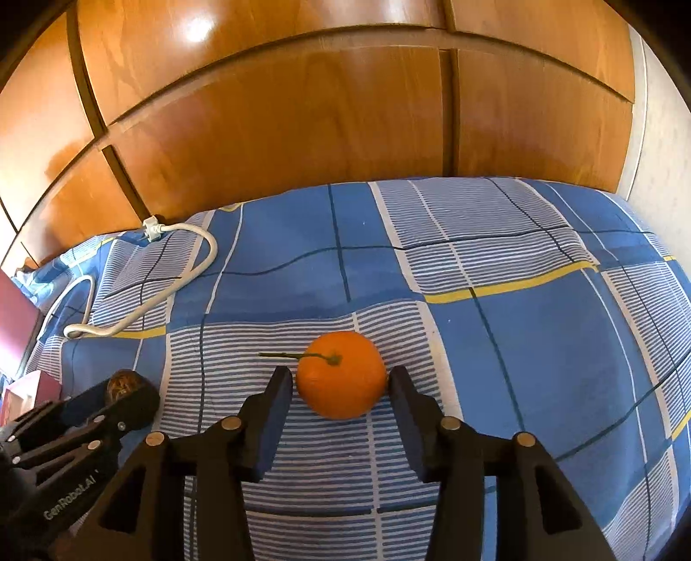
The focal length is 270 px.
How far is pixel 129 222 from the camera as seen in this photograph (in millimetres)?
269

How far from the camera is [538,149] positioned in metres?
0.224

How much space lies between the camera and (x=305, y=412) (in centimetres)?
12.1

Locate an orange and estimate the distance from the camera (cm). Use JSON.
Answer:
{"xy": [341, 376], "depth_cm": 10.0}

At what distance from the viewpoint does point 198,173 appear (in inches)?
9.54

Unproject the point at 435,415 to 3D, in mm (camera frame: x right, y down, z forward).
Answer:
(33, 39, 81)

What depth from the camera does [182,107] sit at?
181mm

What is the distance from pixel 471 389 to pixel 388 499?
6.4 cm

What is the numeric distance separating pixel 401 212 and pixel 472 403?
15.6cm

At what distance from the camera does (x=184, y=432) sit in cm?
12.0

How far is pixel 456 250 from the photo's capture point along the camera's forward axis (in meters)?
0.171

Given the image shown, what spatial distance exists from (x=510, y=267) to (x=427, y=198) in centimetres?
10.0

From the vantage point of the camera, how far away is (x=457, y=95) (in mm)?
191

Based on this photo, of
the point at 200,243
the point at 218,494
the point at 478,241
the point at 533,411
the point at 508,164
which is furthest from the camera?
the point at 508,164

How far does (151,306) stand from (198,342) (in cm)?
5.3

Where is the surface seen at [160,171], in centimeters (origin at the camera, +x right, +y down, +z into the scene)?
(-20.9, -15.1, 23.0)

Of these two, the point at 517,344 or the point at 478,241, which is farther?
the point at 478,241

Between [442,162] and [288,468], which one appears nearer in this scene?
[288,468]
